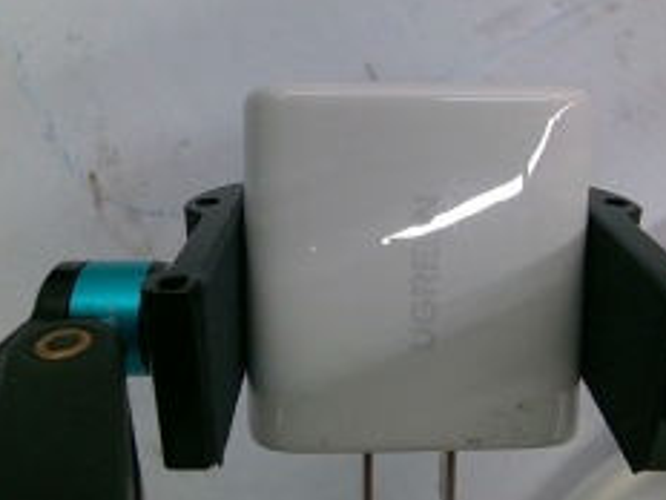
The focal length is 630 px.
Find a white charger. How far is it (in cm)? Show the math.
Position in the image: (414, 182)
Edge pixels: (416, 87), (416, 449)
Size in the image = 449 - 87 = 362 px
Physical size ≈ 5.4 cm
Distance = focal length · physical size / size in the image = 630 · 5.4 / 362 = 9.4 cm
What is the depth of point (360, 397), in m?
0.093
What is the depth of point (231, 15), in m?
0.186
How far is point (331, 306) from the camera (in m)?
0.092
